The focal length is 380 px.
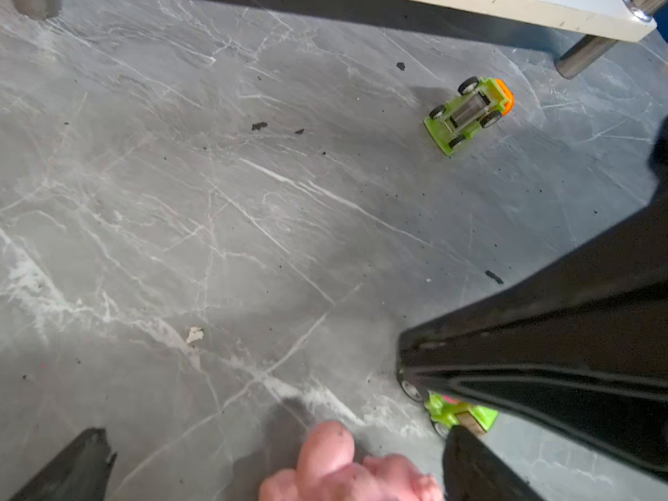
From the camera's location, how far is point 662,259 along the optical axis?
94 millimetres

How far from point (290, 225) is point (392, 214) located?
0.070 meters

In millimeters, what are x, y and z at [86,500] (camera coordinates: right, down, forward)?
(-54, 51, 77)

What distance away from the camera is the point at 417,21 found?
33.1cm

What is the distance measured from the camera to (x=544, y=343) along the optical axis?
99 millimetres

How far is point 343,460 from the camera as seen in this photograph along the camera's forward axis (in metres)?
0.148

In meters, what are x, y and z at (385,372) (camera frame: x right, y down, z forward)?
(0.024, 0.056, 0.198)

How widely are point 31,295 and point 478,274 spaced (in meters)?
0.238

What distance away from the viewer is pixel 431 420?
7.85 inches

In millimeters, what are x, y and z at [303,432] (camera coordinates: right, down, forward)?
(-15, 74, 168)

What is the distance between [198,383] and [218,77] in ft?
0.523

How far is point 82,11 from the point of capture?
185mm

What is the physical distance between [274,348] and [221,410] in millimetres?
34

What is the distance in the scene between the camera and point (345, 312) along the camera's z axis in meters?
0.198

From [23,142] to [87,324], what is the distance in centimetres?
8.4

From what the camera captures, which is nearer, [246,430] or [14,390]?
[14,390]

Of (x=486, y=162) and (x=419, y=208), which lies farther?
(x=486, y=162)

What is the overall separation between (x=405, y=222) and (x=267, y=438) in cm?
14.0

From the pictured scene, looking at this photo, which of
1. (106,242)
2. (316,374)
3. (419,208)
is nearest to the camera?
(106,242)

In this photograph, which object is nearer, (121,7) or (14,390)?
(14,390)

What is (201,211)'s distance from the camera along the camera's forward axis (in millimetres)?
179

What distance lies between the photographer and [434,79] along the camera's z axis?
31.1cm

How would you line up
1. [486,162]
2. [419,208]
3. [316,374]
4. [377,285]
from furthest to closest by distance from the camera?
[486,162] → [419,208] → [377,285] → [316,374]
